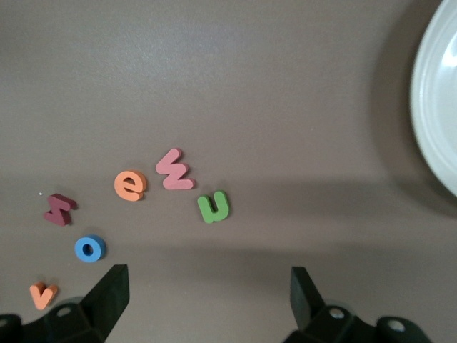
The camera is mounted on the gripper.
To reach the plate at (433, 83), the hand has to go right.
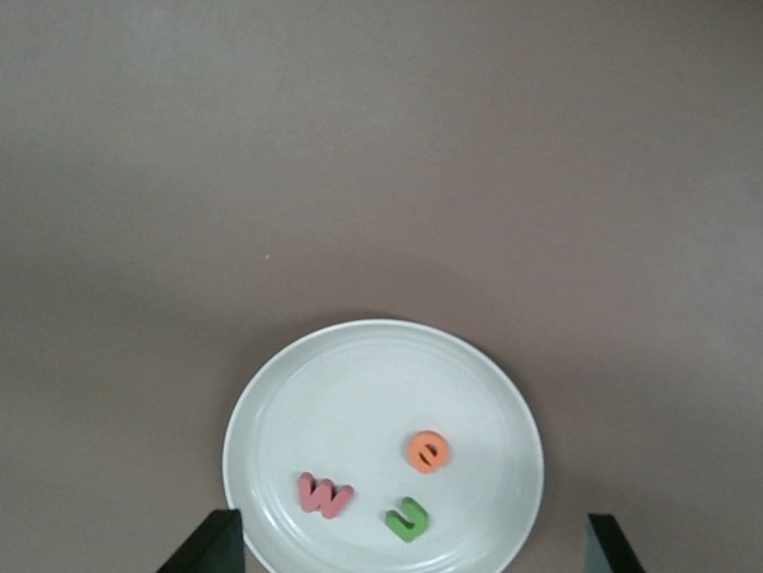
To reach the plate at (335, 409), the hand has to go left.
